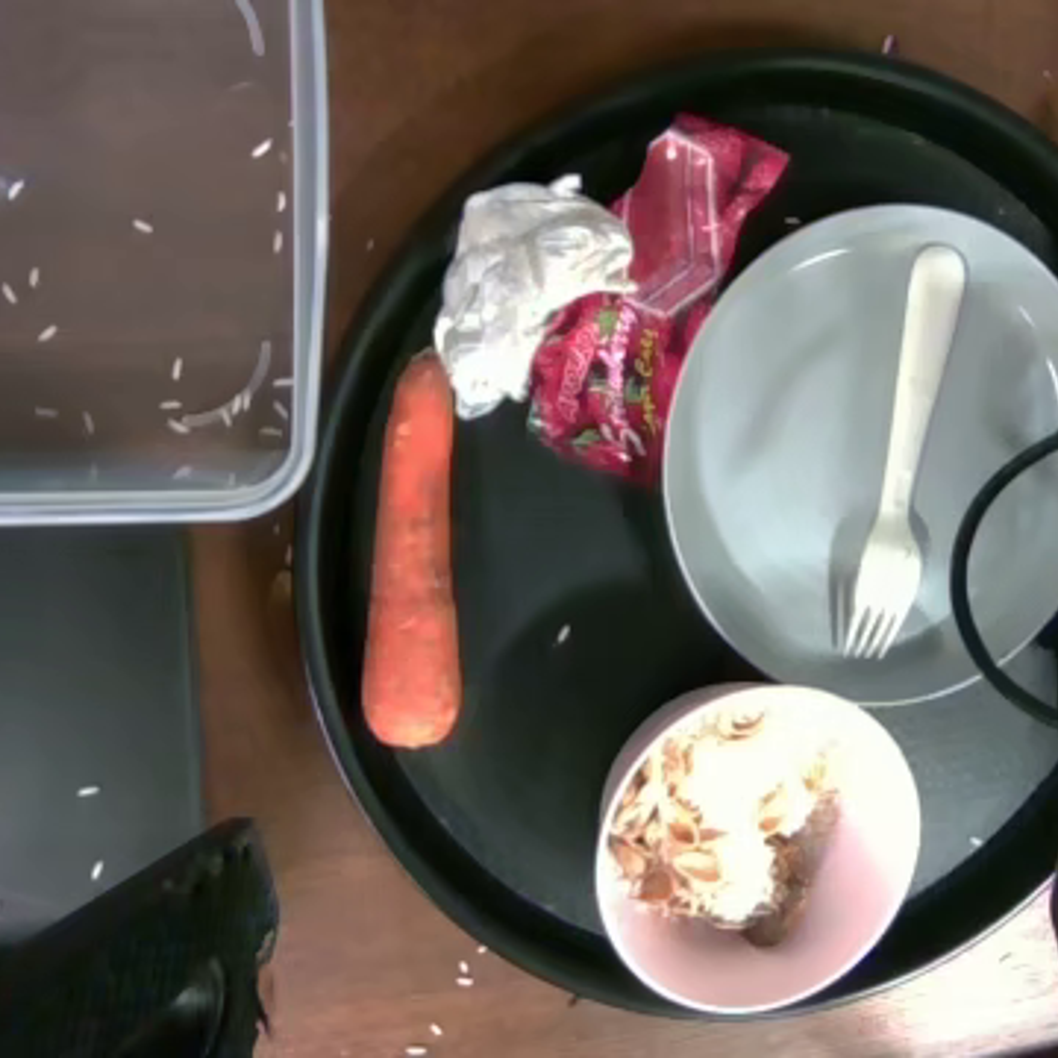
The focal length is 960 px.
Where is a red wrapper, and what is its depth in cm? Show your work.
Location: (606, 365)
Endpoints: (578, 460), (716, 126)
Span in the image = sqrt((716 - 578)^2 + (460 - 126)^2) = 361 px
True span: about 12.6 cm
Depth = focal length * true span / span in the image = 960 * 12.6 / 361 = 33.5 cm
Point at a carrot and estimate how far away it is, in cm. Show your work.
Location: (412, 650)
Endpoints: (411, 360), (411, 747)
Span in the image = 747 - 360 = 387 px
True span: about 12.9 cm
Depth = focal length * true span / span in the image = 960 * 12.9 / 387 = 32.0 cm
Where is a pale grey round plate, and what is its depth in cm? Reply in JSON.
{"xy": [777, 427], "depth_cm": 36.2}
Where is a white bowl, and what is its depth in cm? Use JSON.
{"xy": [724, 974], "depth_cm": 34.4}
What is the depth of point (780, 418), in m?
0.36
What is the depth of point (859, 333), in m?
0.36
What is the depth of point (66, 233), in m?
0.29
